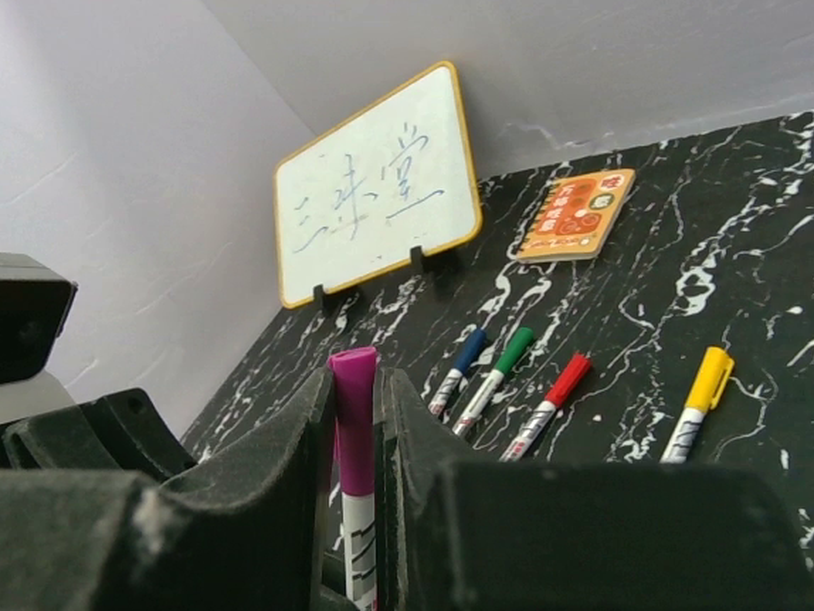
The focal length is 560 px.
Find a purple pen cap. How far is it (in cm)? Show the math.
Location: (352, 366)
Edge pixels: (353, 349), (353, 495)
Size in pixels = 495 - 349 = 146 px
Real size ≈ 4.0 cm
Distance = focal length · real size / size in pixels = 560 · 4.0 / 146 = 15.3 cm
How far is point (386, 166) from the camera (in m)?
0.637
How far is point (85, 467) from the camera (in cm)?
16.9
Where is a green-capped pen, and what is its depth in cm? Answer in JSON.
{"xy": [522, 338], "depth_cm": 42.9}
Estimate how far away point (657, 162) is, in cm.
48.5
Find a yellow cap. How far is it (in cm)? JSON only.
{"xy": [718, 366], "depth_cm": 31.0}
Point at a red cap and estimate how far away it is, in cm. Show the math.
Location: (576, 367)
Edge pixels: (553, 402), (584, 357)
Size in pixels = √((584 - 553)² + (402 - 357)²) = 55 px
Real size ≈ 3.8 cm
Distance = focal length · real size / size in pixels = 560 · 3.8 / 55 = 38.7 cm
